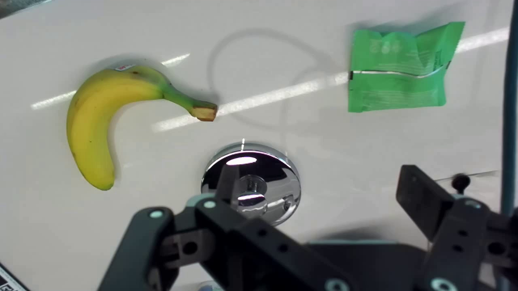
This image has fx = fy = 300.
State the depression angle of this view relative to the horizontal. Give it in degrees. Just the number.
62
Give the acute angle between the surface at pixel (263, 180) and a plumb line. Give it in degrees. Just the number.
80
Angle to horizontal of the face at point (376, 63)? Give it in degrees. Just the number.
16
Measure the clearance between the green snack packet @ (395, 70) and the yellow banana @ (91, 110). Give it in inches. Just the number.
5.6
